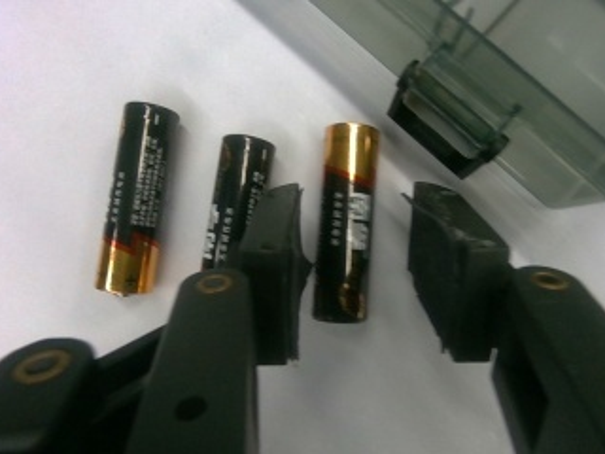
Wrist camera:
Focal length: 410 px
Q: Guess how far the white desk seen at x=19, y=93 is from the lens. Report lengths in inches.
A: 4.7 in
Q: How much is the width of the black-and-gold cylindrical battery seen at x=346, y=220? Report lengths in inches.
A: 0.5 in
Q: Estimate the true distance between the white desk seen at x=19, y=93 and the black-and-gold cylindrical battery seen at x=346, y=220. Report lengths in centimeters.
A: 10.4 cm
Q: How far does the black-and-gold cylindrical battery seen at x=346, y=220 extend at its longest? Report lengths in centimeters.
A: 5.0 cm
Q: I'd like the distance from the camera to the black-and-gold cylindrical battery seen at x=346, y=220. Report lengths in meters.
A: 0.102 m
